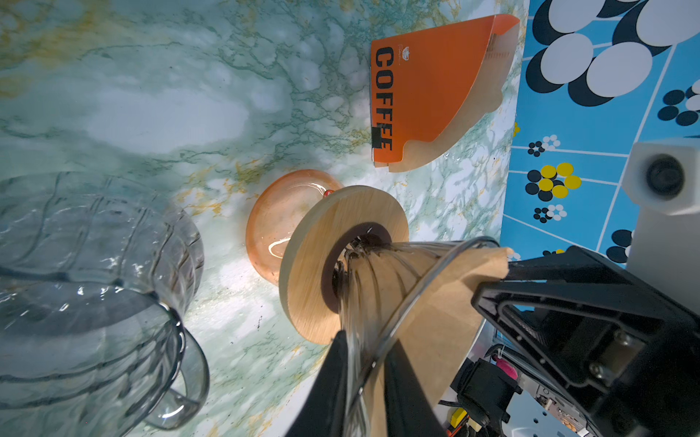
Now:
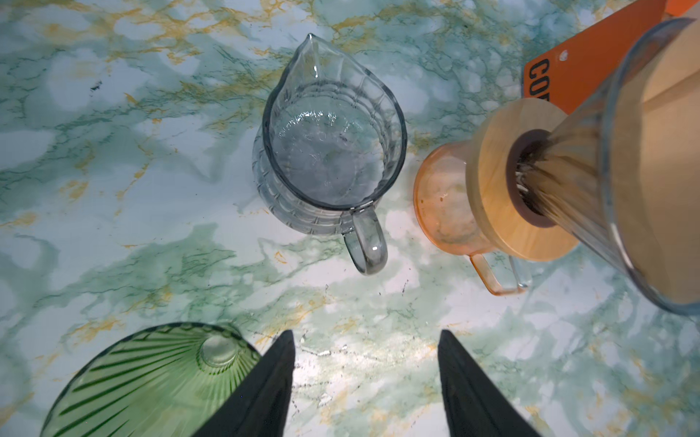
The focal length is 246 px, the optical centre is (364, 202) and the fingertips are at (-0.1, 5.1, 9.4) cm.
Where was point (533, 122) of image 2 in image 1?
[363, 217]
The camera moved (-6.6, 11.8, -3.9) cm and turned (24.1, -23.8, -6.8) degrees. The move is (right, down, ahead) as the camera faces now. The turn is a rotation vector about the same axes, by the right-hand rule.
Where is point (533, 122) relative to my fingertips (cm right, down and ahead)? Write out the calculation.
Match in image 1: (363, 217)
Lens distortion: small
With the camera's turn undone = (363, 217) rotated by (-24.1, 23.8, 6.8) degrees = (471, 346)
Shift in y = 346 - 122 = 224 px
Pixels from centre = 346 - 202 = 144 px
Depth = (focal length * move down - pixels from centre * move ahead) / shift = (246 * 11.8 - 144 * (-3.9)) / 224 = (2902.8 - (-561.6)) / 224 = 3464.4 / 224 = 15.5 cm
Right of the camera ~ 10.6 cm
Down from the camera ~ -4.6 cm
Offset = (right, down, depth) - fingertips = (10.6, -4.6, 15.5) - (-0.1, 5.1, 9.4) = (10.7, -9.7, 6.1) cm
Between the fingers? no
